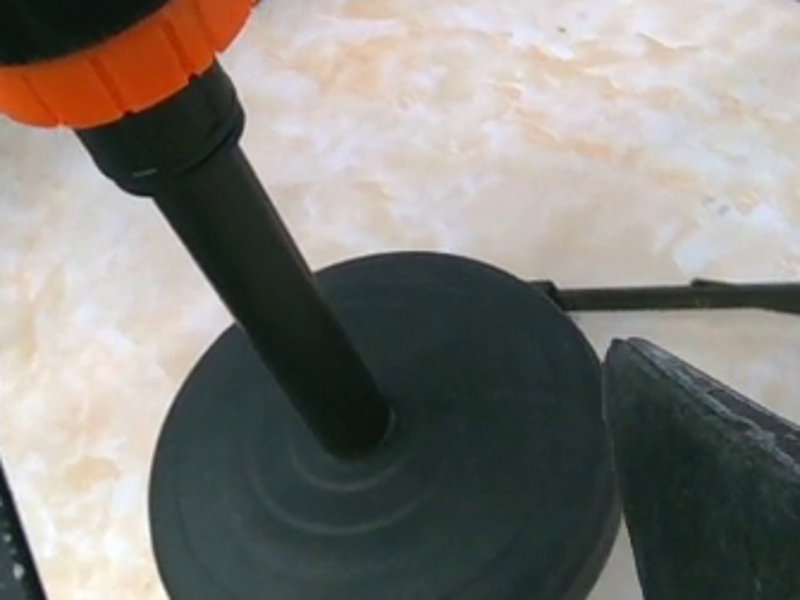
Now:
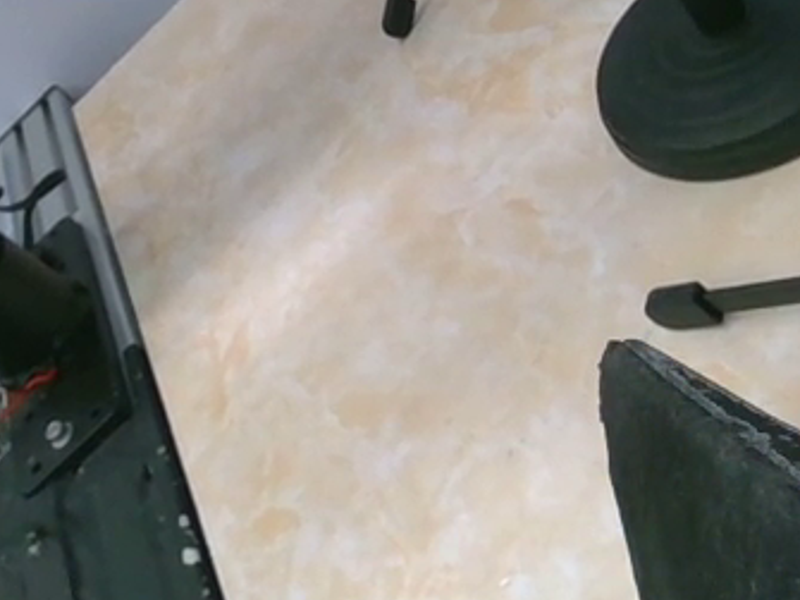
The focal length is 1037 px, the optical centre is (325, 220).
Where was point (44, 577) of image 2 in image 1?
out of view
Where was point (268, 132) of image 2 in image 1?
hidden
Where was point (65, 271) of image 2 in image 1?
out of view
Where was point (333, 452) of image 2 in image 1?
[159, 406]
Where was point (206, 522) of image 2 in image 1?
[9, 466]
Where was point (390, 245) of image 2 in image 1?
hidden
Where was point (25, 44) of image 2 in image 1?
out of view
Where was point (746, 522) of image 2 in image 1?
on the gripper
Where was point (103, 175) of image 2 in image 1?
out of view
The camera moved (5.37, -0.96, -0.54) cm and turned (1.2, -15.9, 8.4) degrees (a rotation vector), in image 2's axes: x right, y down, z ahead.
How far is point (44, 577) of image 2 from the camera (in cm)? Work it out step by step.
In image 1: out of view, so can't triangulate
Depth: about 44.8 cm
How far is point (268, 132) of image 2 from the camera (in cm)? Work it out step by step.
In image 1: hidden, so can't triangulate
Depth: about 56.4 cm
